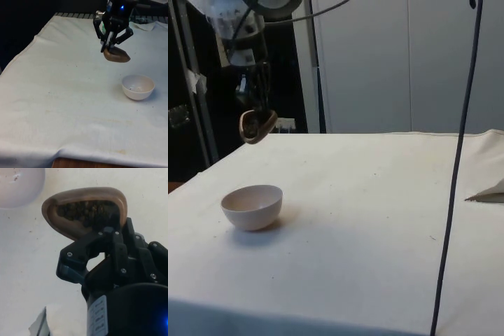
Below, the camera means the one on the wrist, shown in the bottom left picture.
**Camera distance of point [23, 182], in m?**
Point [23, 182] sits about 0.367 m away.

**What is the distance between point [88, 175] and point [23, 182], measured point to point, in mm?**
~119 mm

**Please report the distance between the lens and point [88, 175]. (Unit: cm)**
It's 40.4 cm away.

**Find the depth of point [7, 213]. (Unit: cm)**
Depth: 41.2 cm.

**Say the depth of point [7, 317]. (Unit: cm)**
Depth: 61.1 cm.

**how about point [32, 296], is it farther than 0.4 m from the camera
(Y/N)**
Y

